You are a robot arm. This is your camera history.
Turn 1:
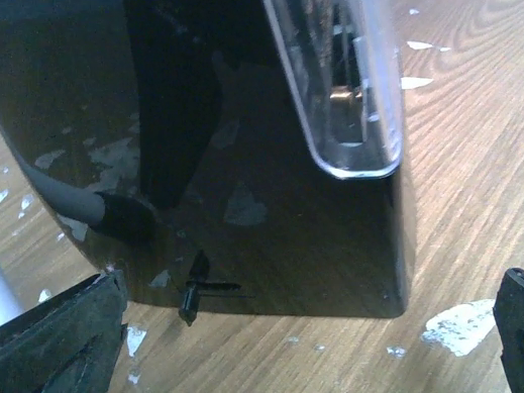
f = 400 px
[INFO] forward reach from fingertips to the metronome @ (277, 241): 10 mm.
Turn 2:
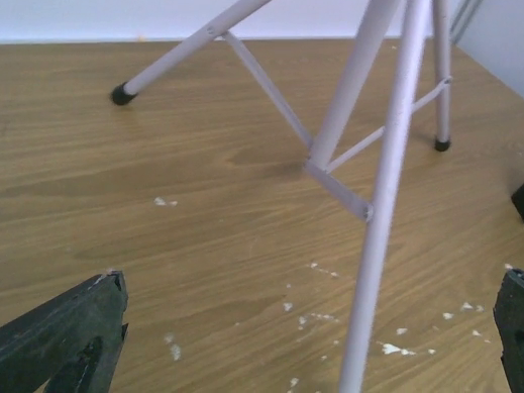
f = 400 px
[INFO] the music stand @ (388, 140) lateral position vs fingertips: 44 mm right.
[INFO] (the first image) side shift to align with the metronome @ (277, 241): 8 mm left.
